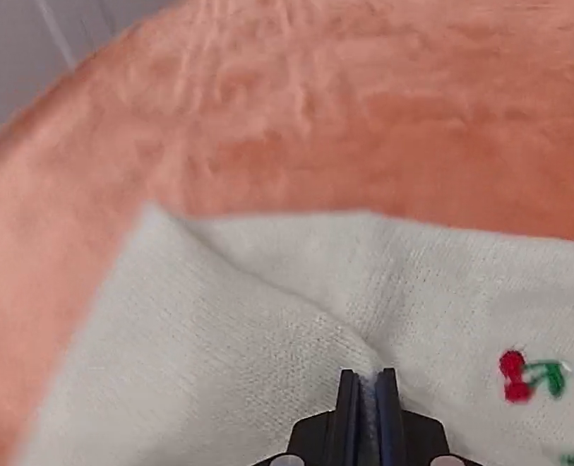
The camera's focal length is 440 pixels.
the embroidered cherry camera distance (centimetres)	10.7
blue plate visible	0
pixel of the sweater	242,348
